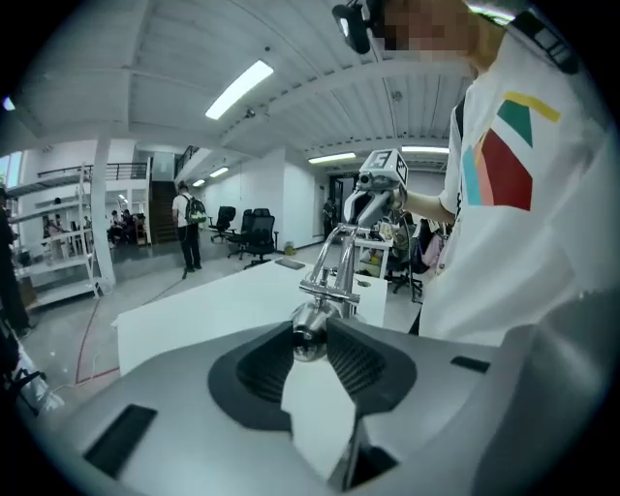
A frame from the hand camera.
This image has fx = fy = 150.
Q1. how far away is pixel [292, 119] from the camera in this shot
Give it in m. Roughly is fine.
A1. 2.27 metres

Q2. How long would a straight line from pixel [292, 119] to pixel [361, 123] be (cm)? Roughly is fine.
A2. 138 centimetres

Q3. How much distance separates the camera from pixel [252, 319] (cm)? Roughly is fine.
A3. 36 centimetres

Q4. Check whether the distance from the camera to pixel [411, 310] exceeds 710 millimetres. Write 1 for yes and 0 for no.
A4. 1

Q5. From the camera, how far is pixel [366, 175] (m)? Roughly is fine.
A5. 0.27 metres

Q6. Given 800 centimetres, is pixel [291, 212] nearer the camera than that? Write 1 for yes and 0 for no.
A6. 1

